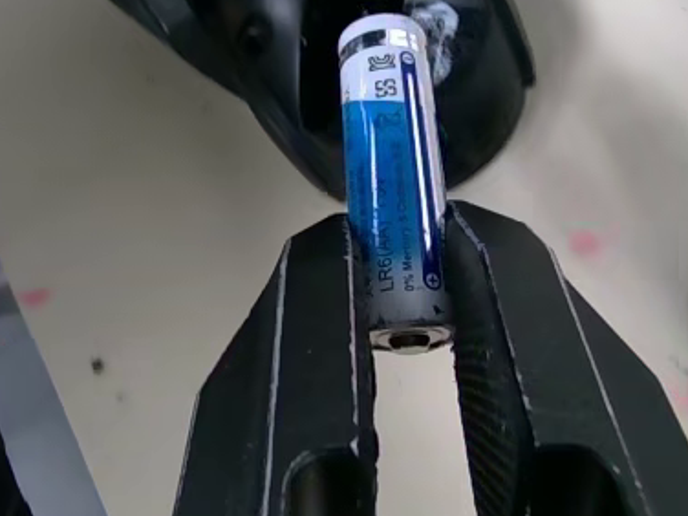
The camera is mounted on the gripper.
For this image, determine the depth of the battery at pixel (x=394, y=174). Give it in inches. No need to be exact.
Answer:
4
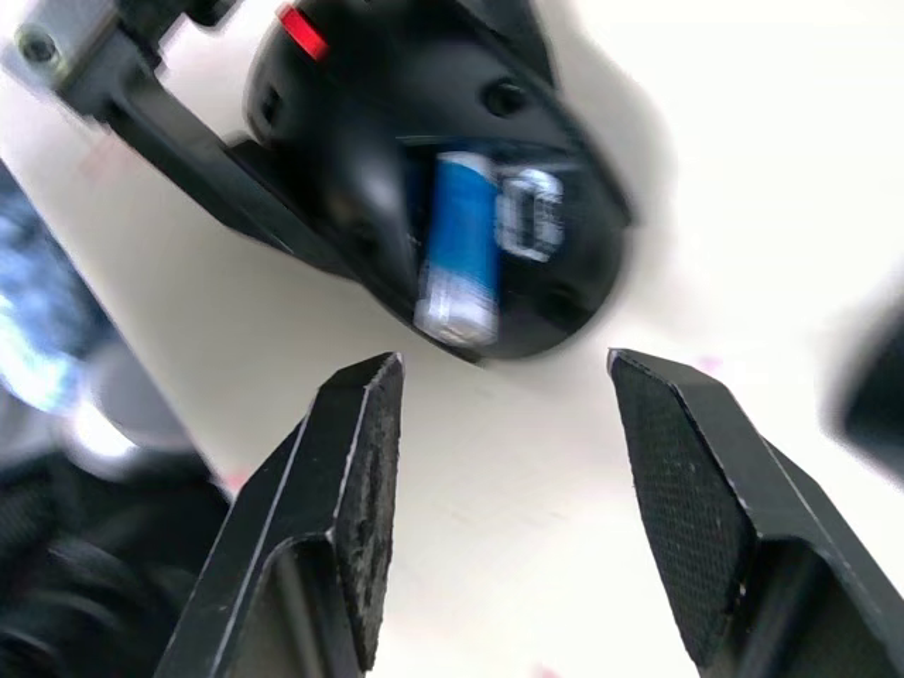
For this image, determine the depth of the blue battery at pixel (x=456, y=311). Give it in inches. No need to be exact.
Answer:
5
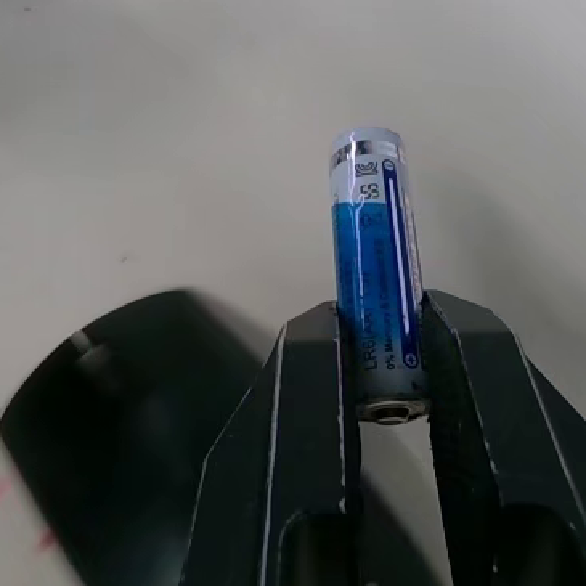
For this image, determine the depth of the battery at pixel (x=374, y=230). Give it in inches. No need to be exact.
Answer:
4
